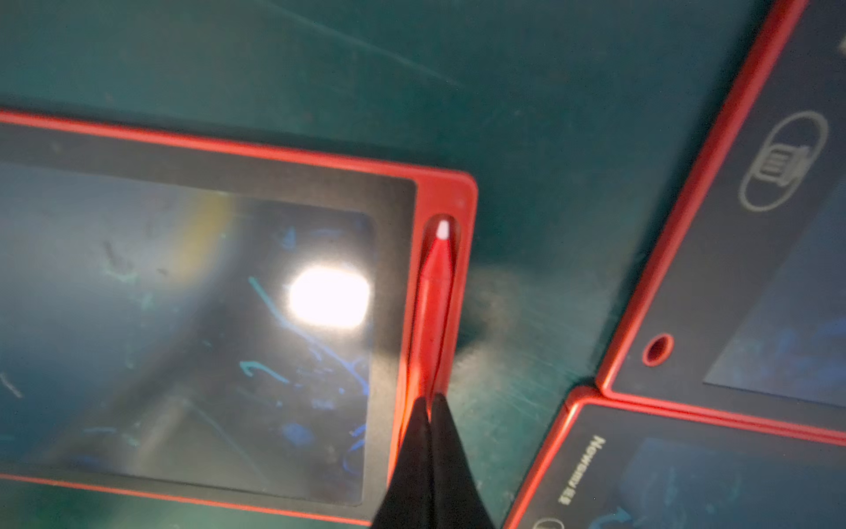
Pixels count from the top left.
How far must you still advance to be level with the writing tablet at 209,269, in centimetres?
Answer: 1.1 centimetres
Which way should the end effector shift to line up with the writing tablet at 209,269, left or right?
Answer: Left
